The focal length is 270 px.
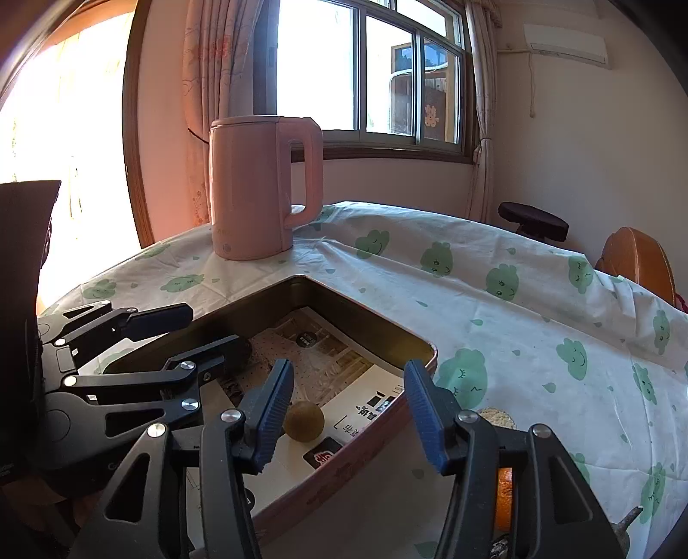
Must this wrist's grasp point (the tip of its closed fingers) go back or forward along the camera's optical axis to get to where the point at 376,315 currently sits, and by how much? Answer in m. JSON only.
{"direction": "forward", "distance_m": 0.063}

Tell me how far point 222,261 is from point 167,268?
0.095 m

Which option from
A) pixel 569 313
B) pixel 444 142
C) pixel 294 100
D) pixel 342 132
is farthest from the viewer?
pixel 444 142

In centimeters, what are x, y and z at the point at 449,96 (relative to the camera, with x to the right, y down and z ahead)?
(84.2, -163.0, 158.0)

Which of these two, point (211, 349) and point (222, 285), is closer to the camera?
point (211, 349)

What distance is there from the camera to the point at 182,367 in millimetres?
102

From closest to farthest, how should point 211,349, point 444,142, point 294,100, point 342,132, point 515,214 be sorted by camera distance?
point 211,349 < point 294,100 < point 342,132 < point 515,214 < point 444,142

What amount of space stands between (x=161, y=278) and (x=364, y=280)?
298 millimetres

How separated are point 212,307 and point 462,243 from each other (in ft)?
1.055

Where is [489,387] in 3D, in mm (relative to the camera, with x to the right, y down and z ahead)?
(113, 72, 179)

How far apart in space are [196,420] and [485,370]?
0.208 m

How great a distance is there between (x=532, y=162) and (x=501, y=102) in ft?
2.032

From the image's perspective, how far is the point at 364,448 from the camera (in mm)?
118

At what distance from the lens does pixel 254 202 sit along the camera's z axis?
13.52 inches

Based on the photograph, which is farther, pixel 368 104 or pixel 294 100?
pixel 368 104

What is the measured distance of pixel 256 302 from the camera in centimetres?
22.0

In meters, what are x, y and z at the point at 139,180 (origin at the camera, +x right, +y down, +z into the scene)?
(-0.783, -0.436, 0.694)

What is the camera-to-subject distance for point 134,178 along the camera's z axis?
67.5 cm

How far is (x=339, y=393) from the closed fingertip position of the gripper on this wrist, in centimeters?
6.5

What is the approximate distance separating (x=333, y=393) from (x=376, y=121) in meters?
1.610

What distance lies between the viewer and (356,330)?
22.0 centimetres

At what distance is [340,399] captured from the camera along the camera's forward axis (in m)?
0.179

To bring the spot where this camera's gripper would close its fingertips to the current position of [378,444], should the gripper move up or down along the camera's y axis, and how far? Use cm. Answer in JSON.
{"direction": "down", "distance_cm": 4.9}

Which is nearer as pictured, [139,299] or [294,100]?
[139,299]

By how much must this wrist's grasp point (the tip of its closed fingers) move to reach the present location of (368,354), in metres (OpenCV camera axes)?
(0.017, 0.012, 0.086)

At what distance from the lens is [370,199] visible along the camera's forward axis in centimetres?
143.7

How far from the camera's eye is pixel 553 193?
1622 mm
